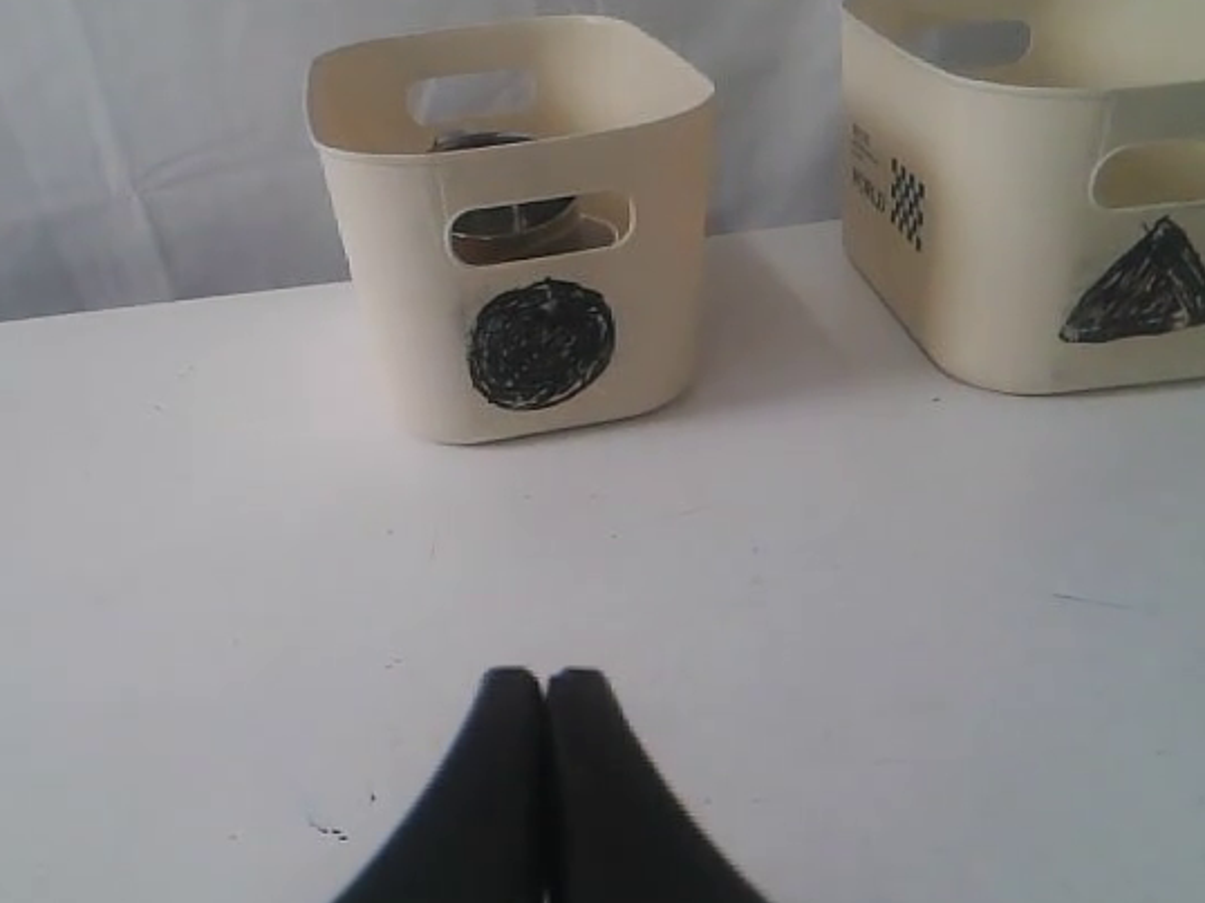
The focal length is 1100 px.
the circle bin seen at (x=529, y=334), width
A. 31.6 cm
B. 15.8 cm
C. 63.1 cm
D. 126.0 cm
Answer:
B. 15.8 cm
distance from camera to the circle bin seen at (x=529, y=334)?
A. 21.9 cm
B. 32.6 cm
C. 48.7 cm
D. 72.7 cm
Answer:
C. 48.7 cm
